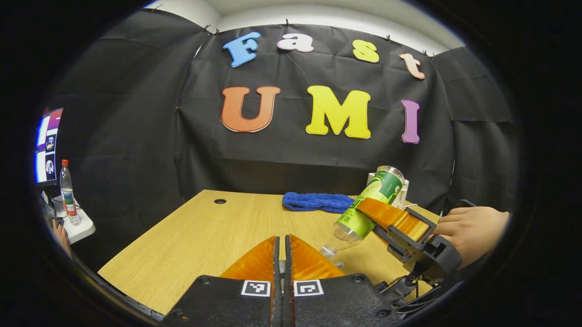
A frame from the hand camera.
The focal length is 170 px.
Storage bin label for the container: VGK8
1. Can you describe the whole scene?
A light wooden table stands in front of a wall covered in black cloth, with large colorful letters hung on it. Two grippers with orange fingers are in view, and the one on the right is by a tilted green container, with a hand close to it. A blue cloth lies on the table, and a bottle with a red cap and part of a screen are at the left.
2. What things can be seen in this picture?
There are colorful letters, black cloth, a table, a blue cloth, a green container, two grippers with orange fingers, a hand, a bottle with a red cap and part of a screen.
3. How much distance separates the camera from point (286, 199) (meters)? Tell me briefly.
The camera is separated from point (286, 199) by 0.626 metres.
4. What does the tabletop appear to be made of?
Light-colored wood
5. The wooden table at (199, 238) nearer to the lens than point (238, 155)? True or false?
true
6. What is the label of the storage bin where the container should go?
VGK8
